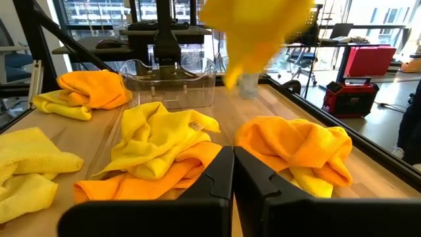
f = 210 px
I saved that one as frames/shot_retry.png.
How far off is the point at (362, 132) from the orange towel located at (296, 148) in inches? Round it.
94 inches
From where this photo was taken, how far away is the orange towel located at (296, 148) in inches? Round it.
13 inches
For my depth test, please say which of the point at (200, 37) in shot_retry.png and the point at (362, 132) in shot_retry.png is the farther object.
The point at (362, 132) in shot_retry.png
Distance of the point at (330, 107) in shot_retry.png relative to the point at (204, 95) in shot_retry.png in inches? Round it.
93 inches
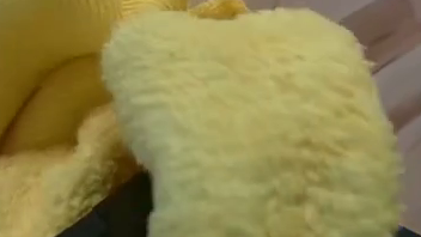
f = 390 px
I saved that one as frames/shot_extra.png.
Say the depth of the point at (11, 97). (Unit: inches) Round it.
5 inches
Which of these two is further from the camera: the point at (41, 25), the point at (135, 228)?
The point at (41, 25)
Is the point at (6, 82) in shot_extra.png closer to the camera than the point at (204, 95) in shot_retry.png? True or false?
True
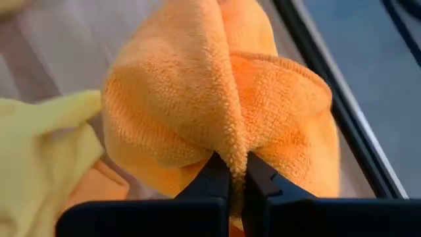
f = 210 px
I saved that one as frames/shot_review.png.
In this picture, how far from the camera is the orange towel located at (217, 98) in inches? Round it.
3 inches
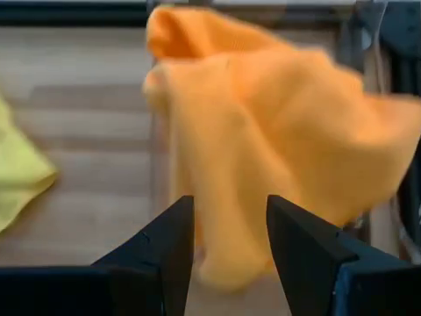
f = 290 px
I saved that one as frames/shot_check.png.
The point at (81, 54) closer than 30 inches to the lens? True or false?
True
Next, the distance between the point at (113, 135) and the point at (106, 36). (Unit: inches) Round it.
4 inches
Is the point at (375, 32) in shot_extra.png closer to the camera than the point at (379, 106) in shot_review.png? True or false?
True
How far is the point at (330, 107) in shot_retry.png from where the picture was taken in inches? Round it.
98 inches
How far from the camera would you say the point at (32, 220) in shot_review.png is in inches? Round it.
8 inches
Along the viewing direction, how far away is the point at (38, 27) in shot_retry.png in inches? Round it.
23 inches
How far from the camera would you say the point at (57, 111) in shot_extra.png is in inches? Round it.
5 inches
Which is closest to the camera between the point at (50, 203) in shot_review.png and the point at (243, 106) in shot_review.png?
The point at (243, 106) in shot_review.png
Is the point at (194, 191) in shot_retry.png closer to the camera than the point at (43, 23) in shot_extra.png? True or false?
True
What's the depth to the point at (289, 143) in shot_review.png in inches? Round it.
4 inches
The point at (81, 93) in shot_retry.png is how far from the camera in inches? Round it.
21 inches
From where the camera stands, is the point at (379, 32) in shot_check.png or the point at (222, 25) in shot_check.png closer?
The point at (222, 25) in shot_check.png
